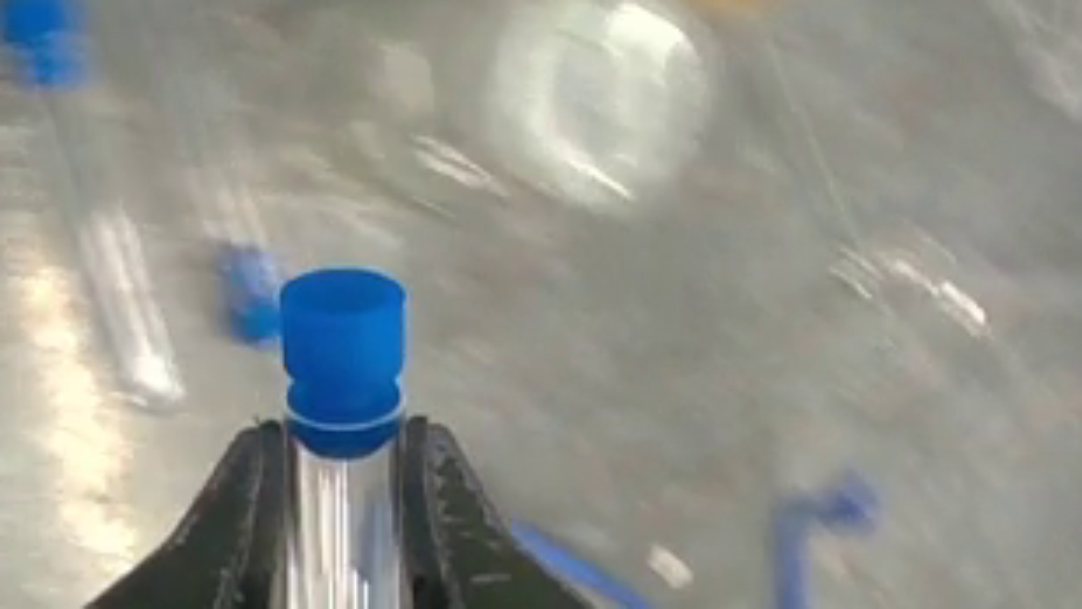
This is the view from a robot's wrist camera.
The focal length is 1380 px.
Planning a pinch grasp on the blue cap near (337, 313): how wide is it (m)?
About 0.011 m.

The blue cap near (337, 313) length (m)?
About 0.018 m, I think.

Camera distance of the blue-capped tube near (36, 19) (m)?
That's 0.251 m.

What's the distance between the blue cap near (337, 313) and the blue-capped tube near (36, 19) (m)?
I'd say 0.142 m.

